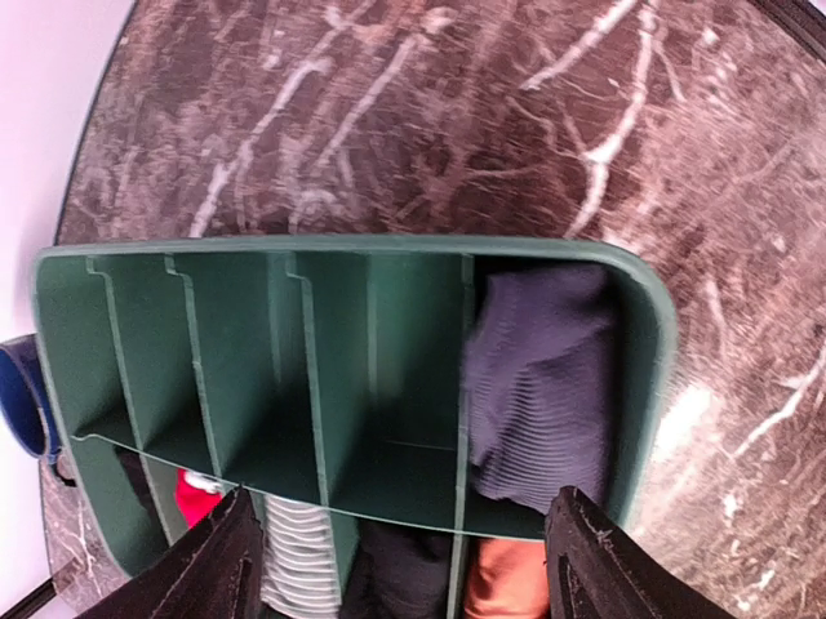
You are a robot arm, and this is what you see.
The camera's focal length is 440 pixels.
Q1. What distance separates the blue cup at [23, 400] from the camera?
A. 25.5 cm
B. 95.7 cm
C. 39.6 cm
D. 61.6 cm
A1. A

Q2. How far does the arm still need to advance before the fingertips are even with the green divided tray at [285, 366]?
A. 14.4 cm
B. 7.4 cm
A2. A

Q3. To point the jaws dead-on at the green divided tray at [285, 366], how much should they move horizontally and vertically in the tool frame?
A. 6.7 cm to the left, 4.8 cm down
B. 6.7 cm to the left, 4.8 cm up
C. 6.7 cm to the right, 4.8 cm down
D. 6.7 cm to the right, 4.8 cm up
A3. A

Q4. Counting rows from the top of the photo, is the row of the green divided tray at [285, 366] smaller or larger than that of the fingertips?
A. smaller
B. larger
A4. A

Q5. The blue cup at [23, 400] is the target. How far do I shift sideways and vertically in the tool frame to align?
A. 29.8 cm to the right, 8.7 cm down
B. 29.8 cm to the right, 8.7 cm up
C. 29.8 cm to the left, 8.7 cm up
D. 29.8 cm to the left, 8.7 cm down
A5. D

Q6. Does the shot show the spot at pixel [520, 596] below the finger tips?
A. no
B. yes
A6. B

